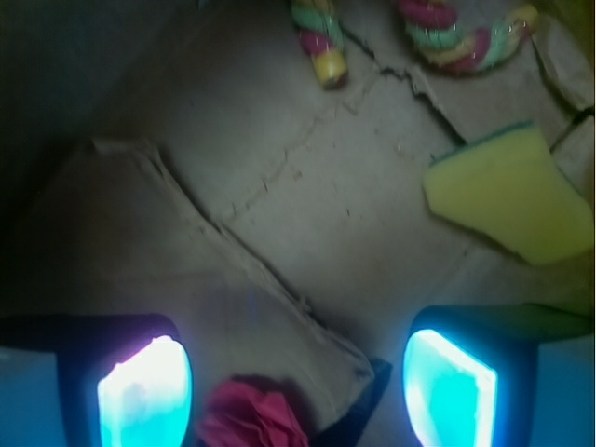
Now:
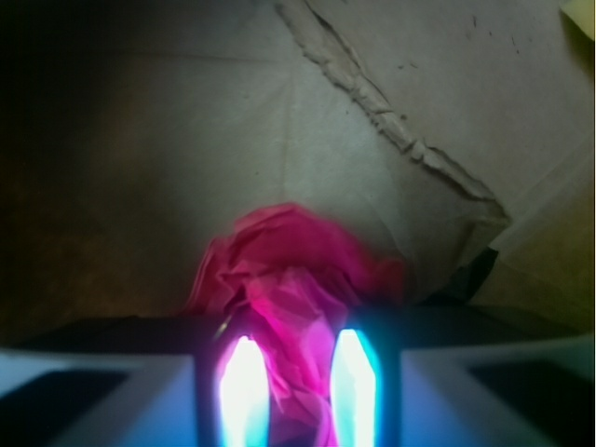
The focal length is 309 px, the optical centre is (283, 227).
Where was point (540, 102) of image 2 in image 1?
[384, 316]
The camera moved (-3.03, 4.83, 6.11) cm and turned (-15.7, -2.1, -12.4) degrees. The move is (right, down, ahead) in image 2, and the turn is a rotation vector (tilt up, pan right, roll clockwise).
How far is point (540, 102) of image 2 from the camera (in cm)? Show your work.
Match in image 1: (384, 316)
Lens distortion: too large to triangulate
Depth by eye ≈ 8.3 cm
